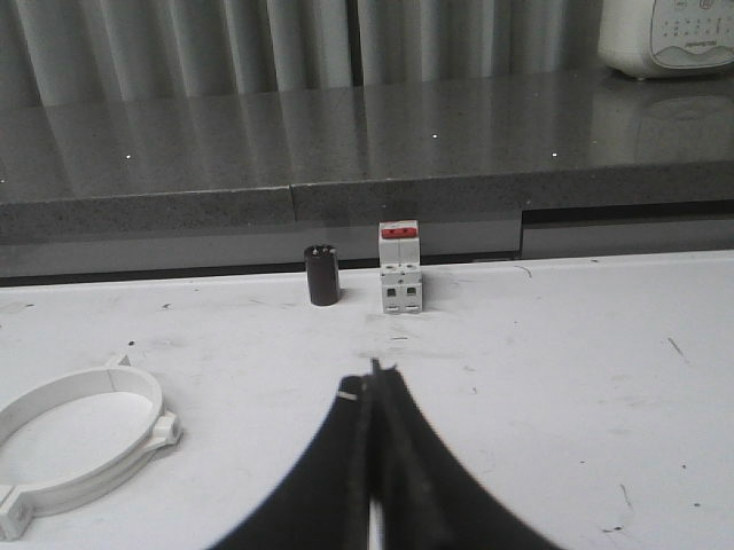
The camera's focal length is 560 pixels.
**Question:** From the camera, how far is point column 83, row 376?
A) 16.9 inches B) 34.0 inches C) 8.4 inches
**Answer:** A) 16.9 inches

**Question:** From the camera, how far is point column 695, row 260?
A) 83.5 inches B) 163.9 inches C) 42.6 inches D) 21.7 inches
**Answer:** D) 21.7 inches

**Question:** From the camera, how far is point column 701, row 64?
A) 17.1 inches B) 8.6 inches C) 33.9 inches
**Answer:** C) 33.9 inches

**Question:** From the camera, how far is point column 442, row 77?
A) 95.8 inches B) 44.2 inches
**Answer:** B) 44.2 inches

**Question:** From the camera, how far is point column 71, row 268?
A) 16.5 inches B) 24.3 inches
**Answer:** B) 24.3 inches

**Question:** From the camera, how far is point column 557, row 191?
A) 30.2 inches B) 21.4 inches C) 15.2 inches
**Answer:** B) 21.4 inches

